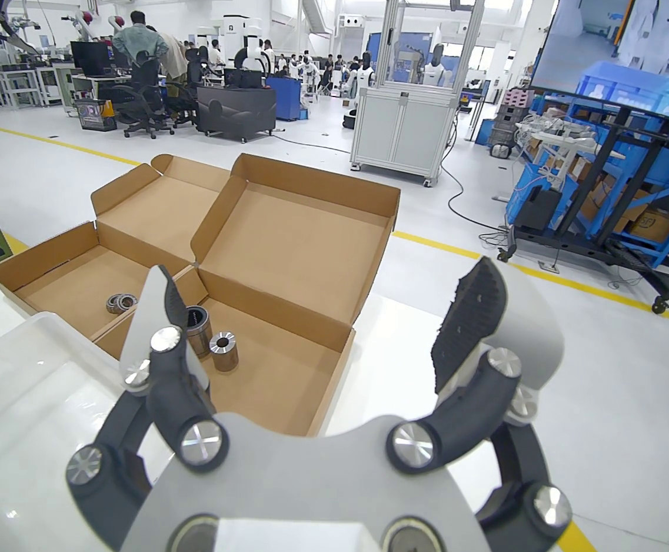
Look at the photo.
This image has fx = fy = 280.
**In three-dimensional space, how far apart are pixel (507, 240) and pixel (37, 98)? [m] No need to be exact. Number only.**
6.7

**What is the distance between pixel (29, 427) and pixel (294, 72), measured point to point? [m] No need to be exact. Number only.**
5.5

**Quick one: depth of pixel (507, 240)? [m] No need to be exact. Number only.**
2.1

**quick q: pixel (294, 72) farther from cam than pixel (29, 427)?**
Yes

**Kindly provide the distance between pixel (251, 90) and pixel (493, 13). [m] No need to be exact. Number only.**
4.2

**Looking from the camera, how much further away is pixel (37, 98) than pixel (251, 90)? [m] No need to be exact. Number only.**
0.7

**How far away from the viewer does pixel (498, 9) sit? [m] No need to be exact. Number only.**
3.9

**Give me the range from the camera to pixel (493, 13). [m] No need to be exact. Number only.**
4.0

